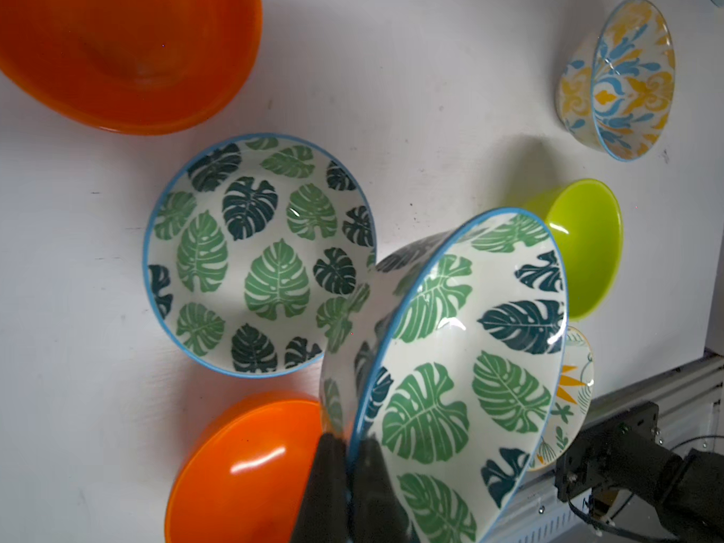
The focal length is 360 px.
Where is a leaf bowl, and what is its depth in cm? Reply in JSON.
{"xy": [260, 231], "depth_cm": 22.5}
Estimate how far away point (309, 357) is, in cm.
20.4
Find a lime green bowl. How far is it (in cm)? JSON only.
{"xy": [578, 209], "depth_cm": 30.8}
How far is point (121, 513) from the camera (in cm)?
22.2
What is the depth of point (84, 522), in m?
0.214
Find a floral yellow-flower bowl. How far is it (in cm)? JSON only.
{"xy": [617, 83], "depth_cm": 34.7}
